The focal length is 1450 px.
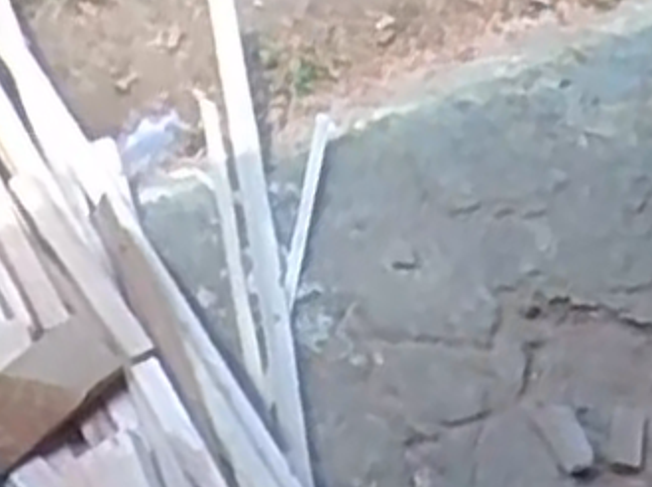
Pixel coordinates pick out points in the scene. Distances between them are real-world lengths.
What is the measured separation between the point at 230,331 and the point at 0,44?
0.543 meters

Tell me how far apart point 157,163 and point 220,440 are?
1.535 feet

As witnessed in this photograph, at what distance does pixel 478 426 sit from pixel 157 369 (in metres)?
0.346

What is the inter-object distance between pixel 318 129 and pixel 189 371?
0.361 m

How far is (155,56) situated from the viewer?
1.958 meters

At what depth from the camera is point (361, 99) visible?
190.9 centimetres

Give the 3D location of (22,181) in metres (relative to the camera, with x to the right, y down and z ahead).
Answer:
(-0.348, -0.070, 1.700)

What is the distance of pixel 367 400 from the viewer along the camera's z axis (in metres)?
1.544

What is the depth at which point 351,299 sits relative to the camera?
1.617 m

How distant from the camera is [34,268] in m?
1.611

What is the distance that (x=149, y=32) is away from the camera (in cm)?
198.8

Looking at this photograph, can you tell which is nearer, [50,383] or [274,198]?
[50,383]

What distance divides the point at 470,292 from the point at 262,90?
0.449 metres

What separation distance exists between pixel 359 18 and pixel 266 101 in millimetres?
221

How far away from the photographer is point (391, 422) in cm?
153.5

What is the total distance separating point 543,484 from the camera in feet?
4.931

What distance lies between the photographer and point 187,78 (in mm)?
1933

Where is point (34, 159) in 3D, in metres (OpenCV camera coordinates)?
(-0.338, -0.097, 1.721)

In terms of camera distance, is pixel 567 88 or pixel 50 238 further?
pixel 567 88

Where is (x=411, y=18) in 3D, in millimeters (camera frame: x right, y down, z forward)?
(119, -310, 2043)
